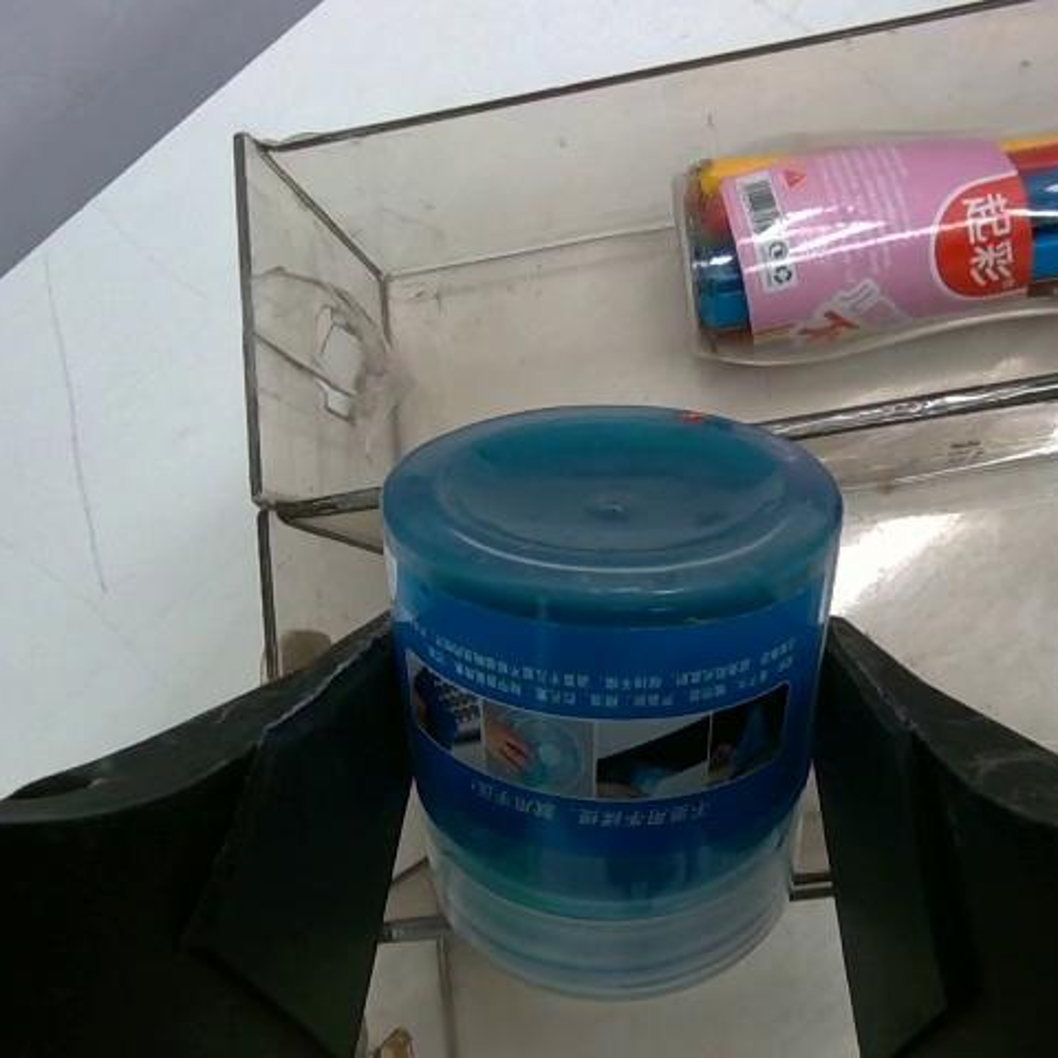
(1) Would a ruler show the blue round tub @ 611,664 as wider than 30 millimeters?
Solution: Yes
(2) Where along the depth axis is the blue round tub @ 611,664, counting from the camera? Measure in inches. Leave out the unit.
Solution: 3.8
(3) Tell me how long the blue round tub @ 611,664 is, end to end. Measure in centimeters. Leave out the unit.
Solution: 8.8
